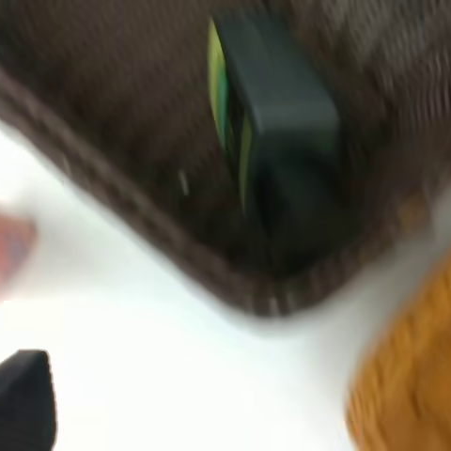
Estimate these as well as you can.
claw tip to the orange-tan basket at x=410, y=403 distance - 8 in
